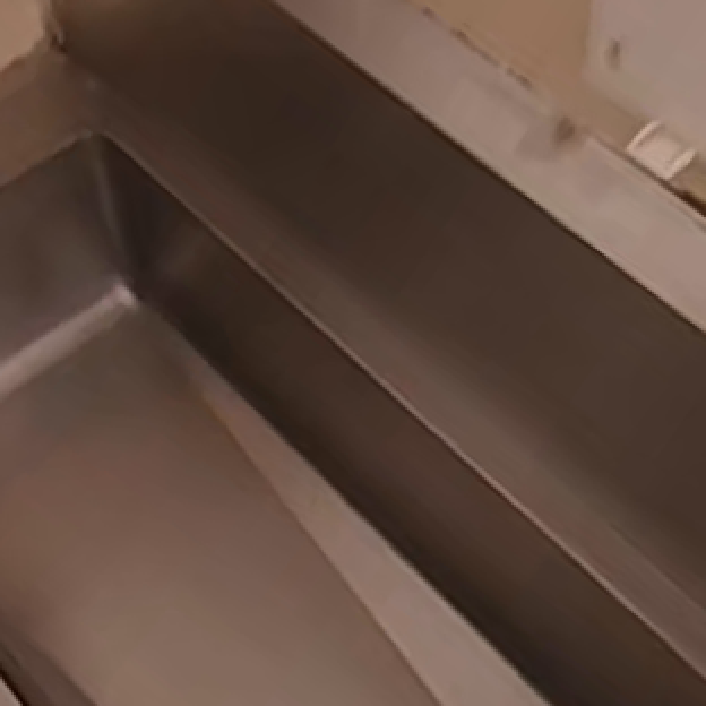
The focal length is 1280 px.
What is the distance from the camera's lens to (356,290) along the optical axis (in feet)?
3.289

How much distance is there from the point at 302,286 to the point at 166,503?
0.274 metres

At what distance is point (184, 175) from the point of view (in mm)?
1032

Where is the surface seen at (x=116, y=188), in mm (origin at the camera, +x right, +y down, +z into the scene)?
(-185, -128, 1005)

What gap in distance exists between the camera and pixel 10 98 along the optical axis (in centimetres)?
100.4

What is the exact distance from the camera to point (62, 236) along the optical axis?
40.16 inches

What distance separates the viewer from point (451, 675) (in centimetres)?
113.5

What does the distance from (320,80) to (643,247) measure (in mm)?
412

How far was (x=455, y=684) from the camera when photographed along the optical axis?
1.133m

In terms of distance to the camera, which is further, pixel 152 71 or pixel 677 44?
pixel 152 71

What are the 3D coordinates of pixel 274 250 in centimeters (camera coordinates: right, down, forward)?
(-6.3, -8.2, 103.2)

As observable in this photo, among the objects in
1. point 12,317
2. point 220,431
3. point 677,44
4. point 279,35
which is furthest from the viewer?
point 220,431

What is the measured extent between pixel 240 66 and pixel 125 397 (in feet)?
1.105

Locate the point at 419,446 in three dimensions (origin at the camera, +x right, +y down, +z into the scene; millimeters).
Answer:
(52, 74, 1005)

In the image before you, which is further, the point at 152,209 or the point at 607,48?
the point at 152,209

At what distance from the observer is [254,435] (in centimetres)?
114.5

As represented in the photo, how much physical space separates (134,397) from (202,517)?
127 mm

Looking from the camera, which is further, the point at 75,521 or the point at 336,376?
the point at 75,521

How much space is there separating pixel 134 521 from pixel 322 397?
0.819 feet

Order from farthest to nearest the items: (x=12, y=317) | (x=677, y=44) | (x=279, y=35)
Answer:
(x=12, y=317) → (x=279, y=35) → (x=677, y=44)

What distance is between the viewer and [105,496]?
1.178m

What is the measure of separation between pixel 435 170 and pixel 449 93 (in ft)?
0.791

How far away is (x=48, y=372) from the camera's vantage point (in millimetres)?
1111
